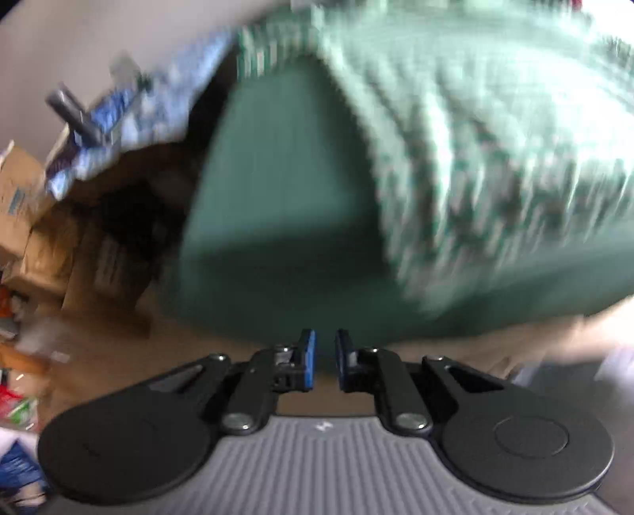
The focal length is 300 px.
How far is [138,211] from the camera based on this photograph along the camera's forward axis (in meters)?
1.010

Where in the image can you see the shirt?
(495,139)

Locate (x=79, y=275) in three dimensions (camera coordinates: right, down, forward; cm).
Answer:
(-96.5, 3.9, 84.7)

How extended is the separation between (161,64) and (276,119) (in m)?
0.637

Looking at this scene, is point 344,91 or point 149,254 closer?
point 344,91

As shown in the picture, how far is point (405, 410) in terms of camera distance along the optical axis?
0.062 meters

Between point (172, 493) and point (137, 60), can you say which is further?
point (137, 60)

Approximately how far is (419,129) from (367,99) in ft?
0.211

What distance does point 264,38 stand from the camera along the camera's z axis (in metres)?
0.379

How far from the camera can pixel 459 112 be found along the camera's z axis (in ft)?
0.627

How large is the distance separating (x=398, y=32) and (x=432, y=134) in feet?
0.716

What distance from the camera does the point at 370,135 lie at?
0.677 ft

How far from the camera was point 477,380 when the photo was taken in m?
0.073

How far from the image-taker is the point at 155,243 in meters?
1.150

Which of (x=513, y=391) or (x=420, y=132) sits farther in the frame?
(x=420, y=132)

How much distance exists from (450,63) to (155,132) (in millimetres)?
448

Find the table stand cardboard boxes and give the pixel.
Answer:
(20, 194)

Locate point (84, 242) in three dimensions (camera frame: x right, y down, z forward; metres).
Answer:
(-0.938, -0.090, 0.852)

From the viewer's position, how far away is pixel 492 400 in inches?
2.36

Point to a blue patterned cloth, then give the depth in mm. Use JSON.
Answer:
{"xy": [131, 115], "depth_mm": 459}
